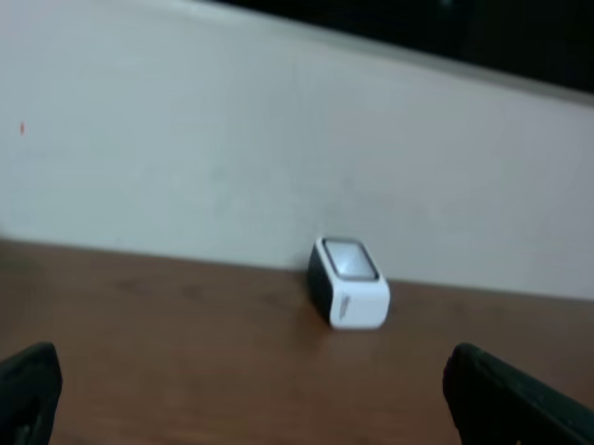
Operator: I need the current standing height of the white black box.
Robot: 0.084 m
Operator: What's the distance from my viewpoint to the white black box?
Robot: 0.521 m
